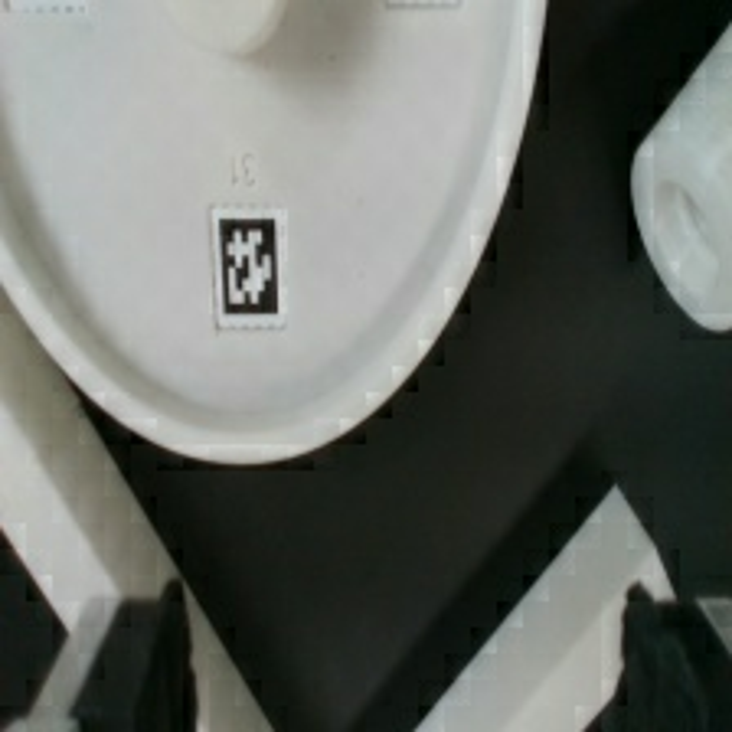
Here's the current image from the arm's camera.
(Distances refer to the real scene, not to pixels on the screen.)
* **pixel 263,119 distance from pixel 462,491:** 4 inches
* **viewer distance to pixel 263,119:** 7 inches
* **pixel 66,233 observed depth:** 7 inches
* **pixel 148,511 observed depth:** 8 inches
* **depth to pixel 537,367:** 8 inches
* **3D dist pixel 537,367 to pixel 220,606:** 5 inches
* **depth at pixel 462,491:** 8 inches
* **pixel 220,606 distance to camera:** 8 inches
